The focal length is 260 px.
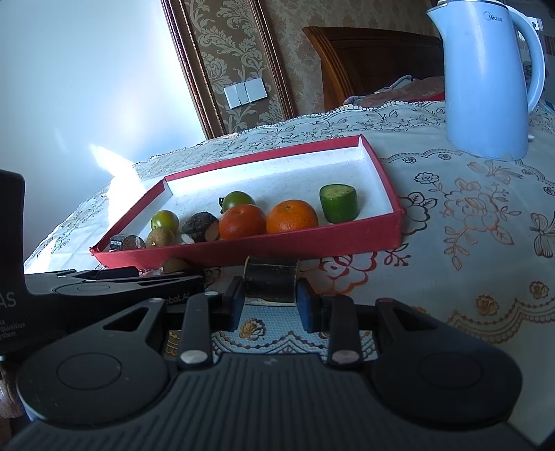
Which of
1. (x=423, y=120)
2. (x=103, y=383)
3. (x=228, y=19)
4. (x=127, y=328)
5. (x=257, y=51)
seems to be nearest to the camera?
(x=103, y=383)

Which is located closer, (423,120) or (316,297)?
(316,297)

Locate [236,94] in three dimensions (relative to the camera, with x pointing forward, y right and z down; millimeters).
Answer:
(910, -129, -482)

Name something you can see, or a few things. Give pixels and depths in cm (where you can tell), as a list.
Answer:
- lace tablecloth (468, 215)
- pale blue kettle (489, 80)
- dark cane segment (271, 285): 13.6 cm
- tray (243, 252)

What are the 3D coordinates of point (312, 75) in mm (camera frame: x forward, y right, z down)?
(1110, 211, -704)

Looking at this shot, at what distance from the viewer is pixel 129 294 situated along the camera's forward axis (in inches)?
4.34

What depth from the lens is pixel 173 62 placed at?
30.42 inches

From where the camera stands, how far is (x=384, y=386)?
43 millimetres

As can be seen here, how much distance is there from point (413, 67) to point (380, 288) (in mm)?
1864

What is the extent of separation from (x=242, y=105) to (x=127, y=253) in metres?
0.866

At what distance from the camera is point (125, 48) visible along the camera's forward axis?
0.683 m

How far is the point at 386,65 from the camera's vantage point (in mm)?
1208

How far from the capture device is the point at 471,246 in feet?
0.503

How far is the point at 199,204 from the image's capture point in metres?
0.343

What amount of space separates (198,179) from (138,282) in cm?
27.2

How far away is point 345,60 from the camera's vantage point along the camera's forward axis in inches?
41.25

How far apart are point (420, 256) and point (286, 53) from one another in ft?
3.770

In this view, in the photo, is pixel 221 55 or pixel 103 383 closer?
pixel 103 383
